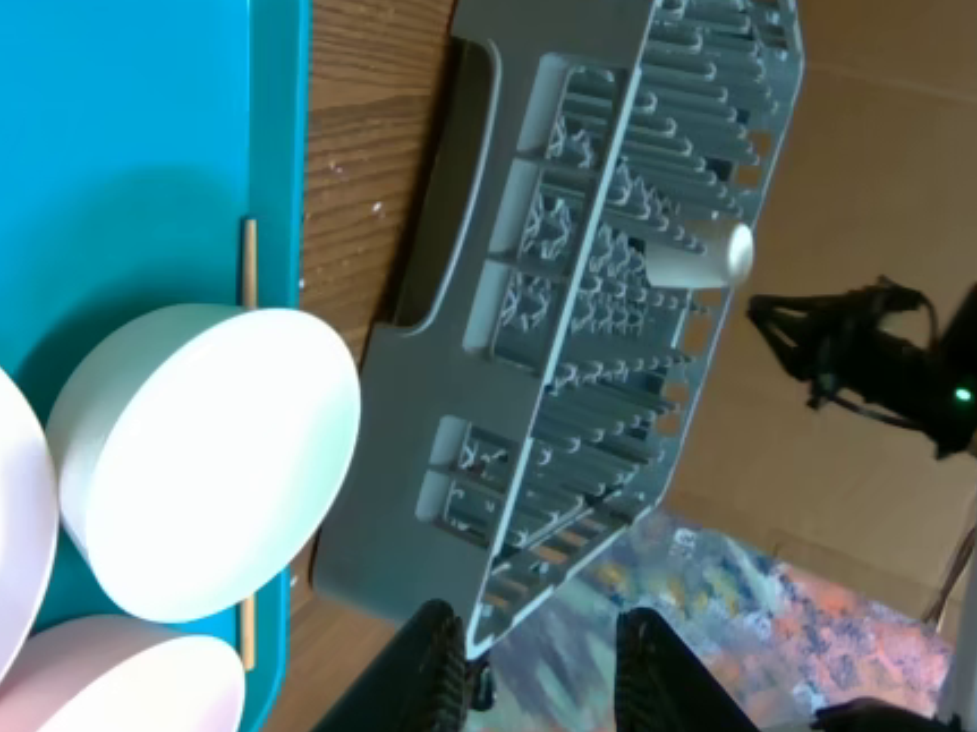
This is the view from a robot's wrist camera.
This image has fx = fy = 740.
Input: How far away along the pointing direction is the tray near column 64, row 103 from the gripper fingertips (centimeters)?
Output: 15.9 cm.
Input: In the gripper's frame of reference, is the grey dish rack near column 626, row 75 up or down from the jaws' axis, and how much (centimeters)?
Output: 4.8 cm up.
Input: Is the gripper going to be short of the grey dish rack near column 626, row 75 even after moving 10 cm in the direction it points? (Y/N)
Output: Y.
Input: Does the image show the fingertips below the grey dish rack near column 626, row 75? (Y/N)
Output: Y.
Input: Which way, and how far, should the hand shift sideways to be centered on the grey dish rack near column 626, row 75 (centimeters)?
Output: 3.8 cm to the right.
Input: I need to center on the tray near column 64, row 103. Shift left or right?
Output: Left.
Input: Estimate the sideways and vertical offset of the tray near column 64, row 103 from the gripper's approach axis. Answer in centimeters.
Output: 14.1 cm to the left, 5.0 cm up.
